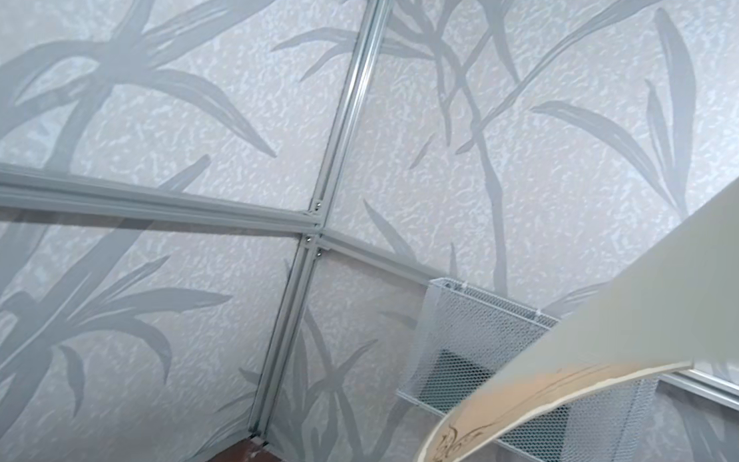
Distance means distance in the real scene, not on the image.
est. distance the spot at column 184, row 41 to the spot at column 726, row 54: 0.764 m.
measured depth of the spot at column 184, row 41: 0.555 m.
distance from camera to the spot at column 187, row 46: 0.559 m.
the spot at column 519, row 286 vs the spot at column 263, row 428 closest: The spot at column 519, row 286.
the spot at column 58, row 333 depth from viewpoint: 0.532 m.
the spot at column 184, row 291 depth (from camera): 0.673 m.
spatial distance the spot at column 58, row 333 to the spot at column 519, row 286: 0.630 m.
